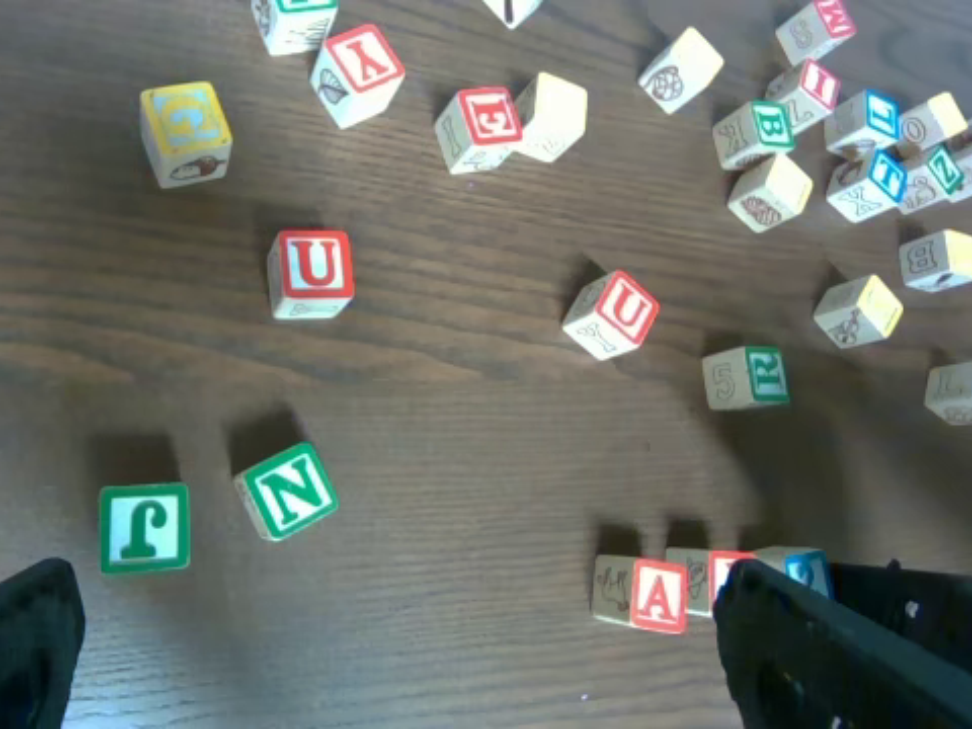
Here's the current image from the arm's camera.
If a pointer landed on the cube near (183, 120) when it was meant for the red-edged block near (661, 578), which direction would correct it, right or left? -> Right.
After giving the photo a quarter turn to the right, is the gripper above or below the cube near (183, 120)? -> Below.
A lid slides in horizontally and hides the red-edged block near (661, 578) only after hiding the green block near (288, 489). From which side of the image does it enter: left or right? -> Left.
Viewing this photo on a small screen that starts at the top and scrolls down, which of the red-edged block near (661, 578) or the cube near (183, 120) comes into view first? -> The cube.
